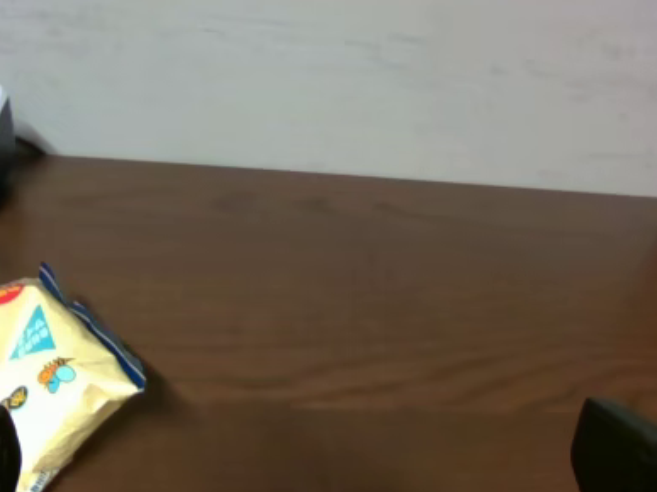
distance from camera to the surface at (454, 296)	45.3 cm
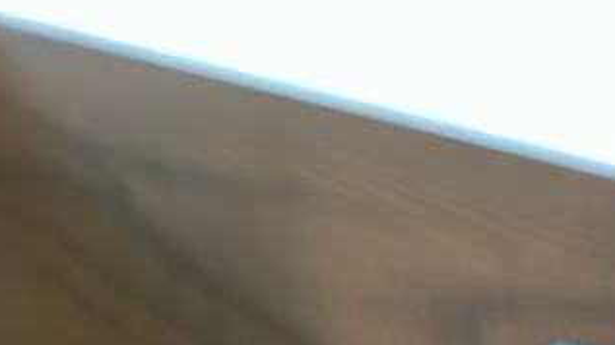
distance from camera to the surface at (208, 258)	27.0 cm
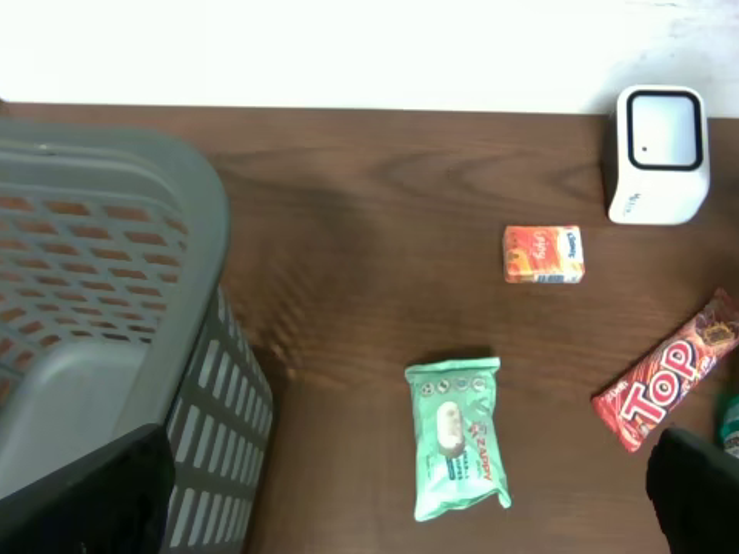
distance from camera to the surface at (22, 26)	59.1 cm
